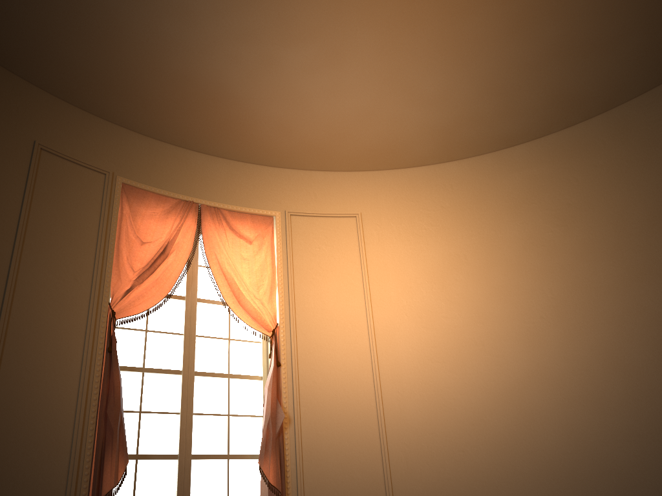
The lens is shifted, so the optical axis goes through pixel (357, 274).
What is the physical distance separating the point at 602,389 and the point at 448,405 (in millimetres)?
1162

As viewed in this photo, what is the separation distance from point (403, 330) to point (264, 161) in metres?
2.02

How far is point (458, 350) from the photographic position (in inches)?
187

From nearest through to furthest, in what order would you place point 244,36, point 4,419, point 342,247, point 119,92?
point 4,419
point 244,36
point 119,92
point 342,247

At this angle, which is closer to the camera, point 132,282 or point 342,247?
point 132,282

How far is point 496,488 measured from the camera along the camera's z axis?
14.0ft

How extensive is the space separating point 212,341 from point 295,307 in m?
0.73

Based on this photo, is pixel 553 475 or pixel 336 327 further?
pixel 336 327

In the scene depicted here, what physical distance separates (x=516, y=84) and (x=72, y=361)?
3.93 metres

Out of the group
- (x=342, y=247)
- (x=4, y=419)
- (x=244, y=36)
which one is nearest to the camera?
(x=4, y=419)

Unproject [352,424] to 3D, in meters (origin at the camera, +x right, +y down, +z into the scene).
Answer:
(-0.04, 1.17, 4.45)

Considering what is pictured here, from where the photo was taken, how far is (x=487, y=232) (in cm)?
516

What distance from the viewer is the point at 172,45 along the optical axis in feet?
13.3

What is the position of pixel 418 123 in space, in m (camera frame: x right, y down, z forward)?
(0.54, -1.32, 5.02)

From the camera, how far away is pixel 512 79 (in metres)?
4.65

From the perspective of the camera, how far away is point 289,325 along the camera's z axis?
185 inches

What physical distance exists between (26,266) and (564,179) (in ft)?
14.1

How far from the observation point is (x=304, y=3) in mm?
3843

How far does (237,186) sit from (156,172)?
71 cm

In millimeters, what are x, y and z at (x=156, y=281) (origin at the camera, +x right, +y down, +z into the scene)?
(-1505, 56, 4286)

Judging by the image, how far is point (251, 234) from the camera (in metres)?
5.00

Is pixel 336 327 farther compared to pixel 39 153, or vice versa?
pixel 336 327

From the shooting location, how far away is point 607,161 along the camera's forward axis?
16.3ft
